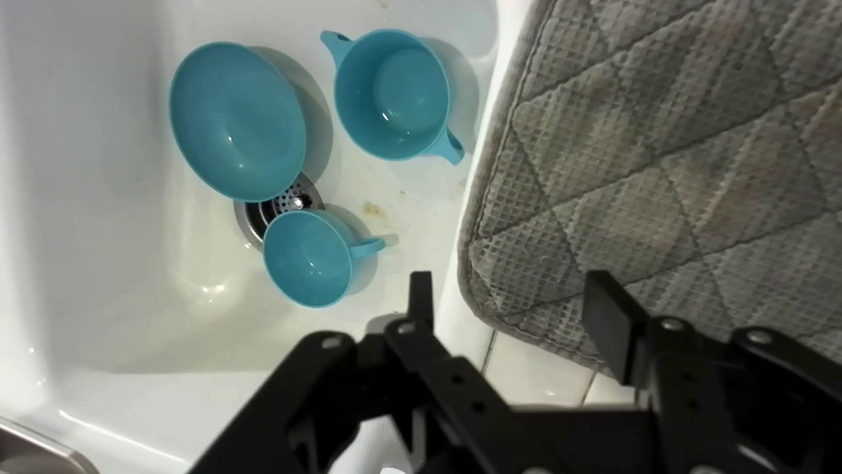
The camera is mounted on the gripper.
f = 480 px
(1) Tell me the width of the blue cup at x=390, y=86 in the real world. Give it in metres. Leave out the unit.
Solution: 0.094
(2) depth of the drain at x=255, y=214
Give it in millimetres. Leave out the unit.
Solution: 518
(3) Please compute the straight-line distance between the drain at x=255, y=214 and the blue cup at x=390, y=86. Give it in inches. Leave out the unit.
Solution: 8.4
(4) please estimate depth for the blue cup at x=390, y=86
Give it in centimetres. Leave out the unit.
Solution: 41.2
